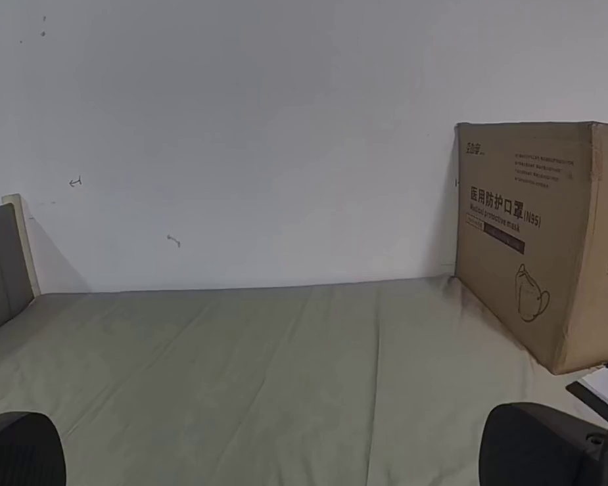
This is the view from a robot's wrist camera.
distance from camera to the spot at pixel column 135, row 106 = 1027 mm.
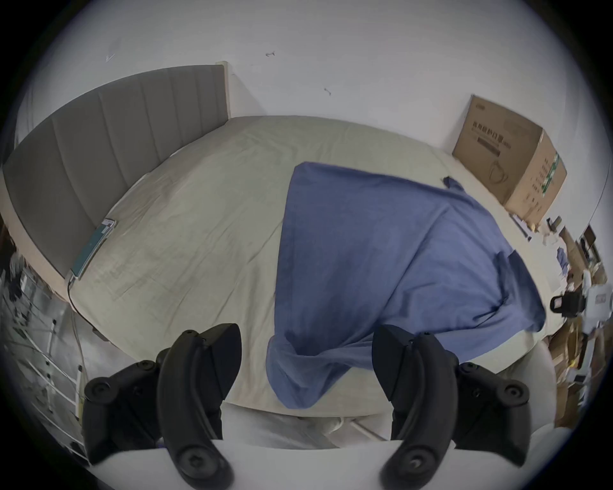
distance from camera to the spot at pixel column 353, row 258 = 243 mm.
